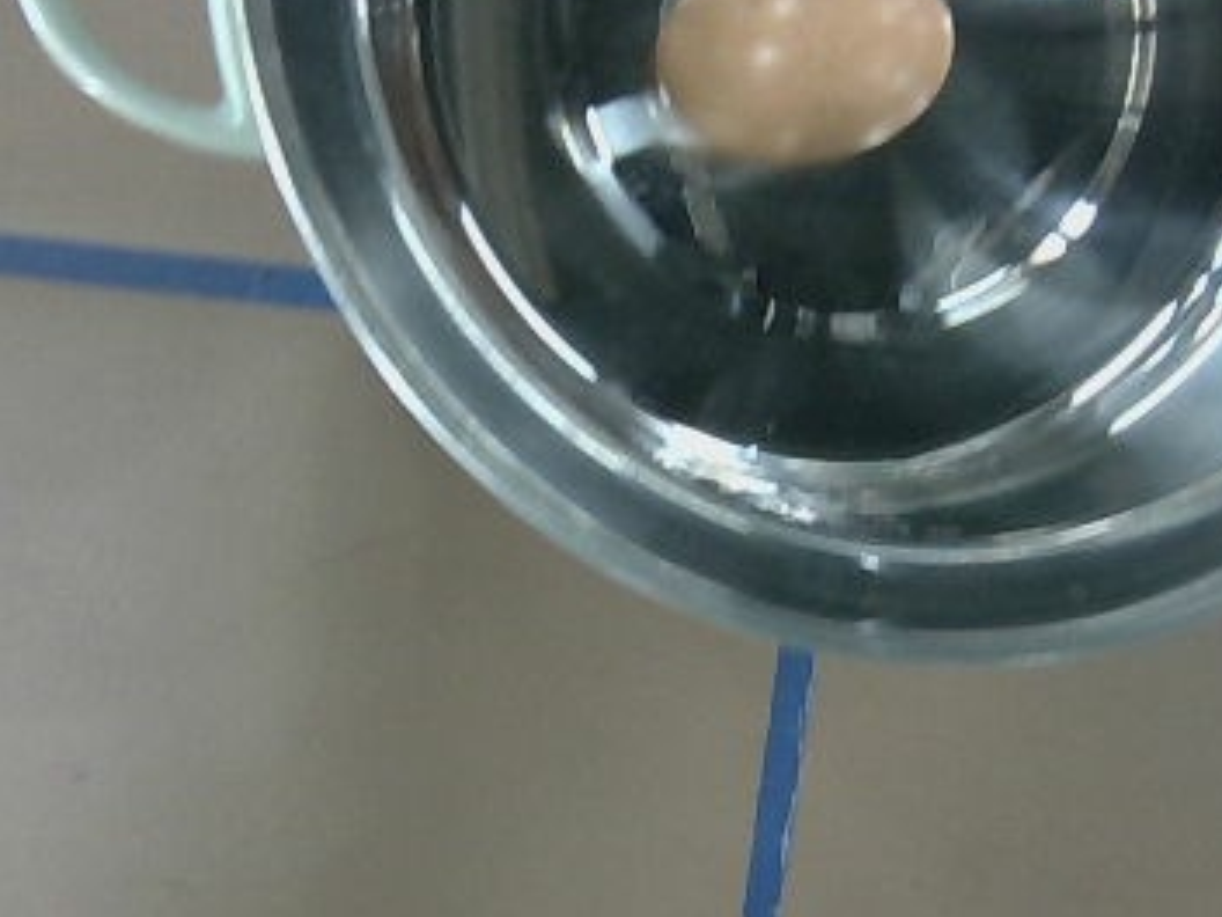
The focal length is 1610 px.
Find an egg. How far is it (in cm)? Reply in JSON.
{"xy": [810, 46], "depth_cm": 30.5}
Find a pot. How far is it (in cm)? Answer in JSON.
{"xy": [1057, 369], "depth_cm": 34.0}
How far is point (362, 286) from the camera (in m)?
0.250
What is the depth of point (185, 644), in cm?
37.5
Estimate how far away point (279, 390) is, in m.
0.370
